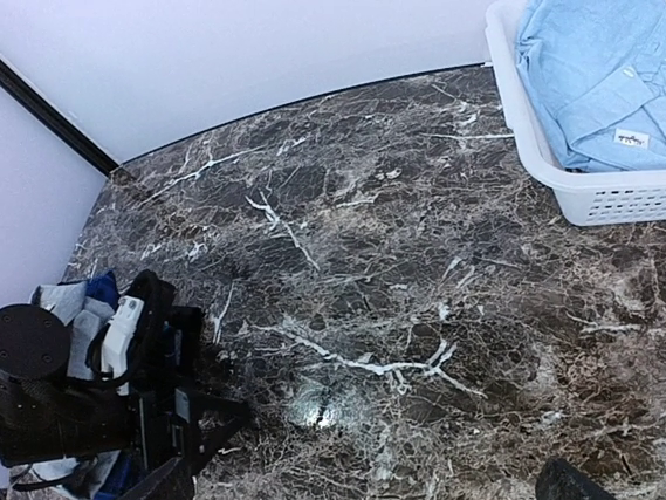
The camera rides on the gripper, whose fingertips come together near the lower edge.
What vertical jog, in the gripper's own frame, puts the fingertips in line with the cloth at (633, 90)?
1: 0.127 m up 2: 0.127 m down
1
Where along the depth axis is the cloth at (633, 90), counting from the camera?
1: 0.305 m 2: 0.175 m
1
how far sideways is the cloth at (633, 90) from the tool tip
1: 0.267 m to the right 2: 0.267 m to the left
1
